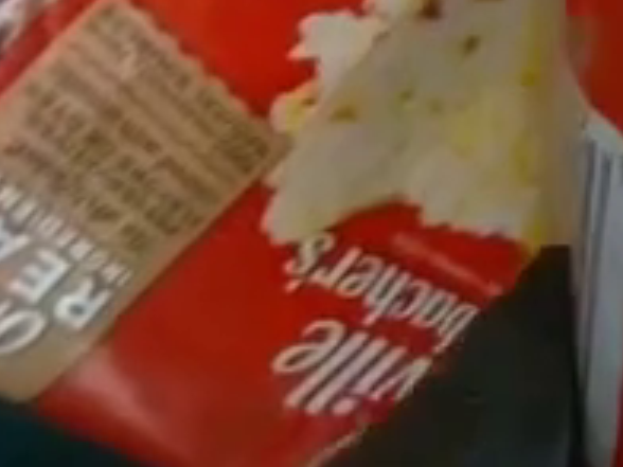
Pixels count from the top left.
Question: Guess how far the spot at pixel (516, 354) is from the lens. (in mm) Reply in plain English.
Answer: The estimated depth of the spot at pixel (516, 354) from the camera is 77 mm.

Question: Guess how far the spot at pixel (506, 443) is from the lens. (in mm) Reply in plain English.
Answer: The estimated depth of the spot at pixel (506, 443) from the camera is 64 mm.

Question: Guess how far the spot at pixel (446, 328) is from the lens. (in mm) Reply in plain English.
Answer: The estimated depth of the spot at pixel (446, 328) from the camera is 177 mm.

